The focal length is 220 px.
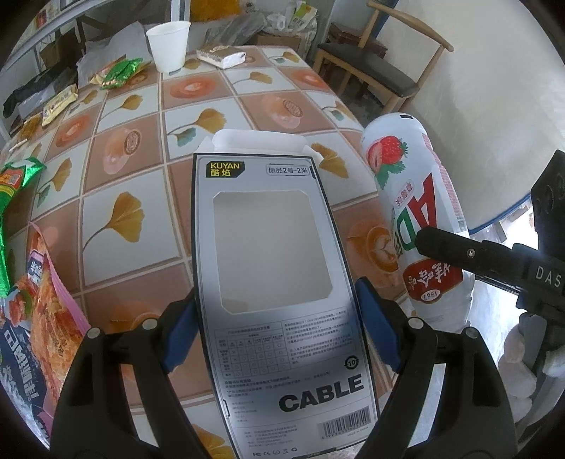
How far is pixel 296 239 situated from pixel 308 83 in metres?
0.301

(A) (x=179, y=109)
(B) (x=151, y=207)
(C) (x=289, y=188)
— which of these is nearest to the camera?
(C) (x=289, y=188)

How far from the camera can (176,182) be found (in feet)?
0.558

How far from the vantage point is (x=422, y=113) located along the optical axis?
0.979 meters

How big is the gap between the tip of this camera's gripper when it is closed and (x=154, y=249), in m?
0.098

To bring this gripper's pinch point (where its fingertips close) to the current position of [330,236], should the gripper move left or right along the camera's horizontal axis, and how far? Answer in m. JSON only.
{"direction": "right", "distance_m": 0.026}

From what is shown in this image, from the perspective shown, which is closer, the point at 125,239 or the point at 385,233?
the point at 125,239

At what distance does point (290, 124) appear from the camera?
0.233 m

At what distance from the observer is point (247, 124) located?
0.220 meters

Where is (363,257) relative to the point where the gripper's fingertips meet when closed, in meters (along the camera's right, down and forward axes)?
(0.066, -0.008, 0.041)

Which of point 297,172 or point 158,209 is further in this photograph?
point 158,209

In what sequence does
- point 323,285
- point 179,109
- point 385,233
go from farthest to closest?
point 179,109 → point 385,233 → point 323,285

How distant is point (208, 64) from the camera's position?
285mm

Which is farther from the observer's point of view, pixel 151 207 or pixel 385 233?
pixel 385 233

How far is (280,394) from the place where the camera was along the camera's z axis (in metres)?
0.076

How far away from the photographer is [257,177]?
12.5 cm

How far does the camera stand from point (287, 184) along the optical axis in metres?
0.128

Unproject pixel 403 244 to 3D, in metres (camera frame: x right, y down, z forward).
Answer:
(0.082, 0.013, 0.132)

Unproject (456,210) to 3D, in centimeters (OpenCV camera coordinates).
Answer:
(11.5, -1.0, 11.1)

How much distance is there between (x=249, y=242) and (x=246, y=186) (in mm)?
34

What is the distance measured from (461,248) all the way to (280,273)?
10.1cm

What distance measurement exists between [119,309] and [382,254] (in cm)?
21.7

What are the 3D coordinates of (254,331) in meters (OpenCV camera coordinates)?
(-0.013, 0.047, 0.088)

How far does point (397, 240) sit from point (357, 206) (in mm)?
63

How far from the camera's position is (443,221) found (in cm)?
11.2

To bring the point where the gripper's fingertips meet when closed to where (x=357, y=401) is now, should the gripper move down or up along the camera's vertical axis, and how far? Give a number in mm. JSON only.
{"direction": "down", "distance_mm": 54}

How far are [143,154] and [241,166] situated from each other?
132 millimetres
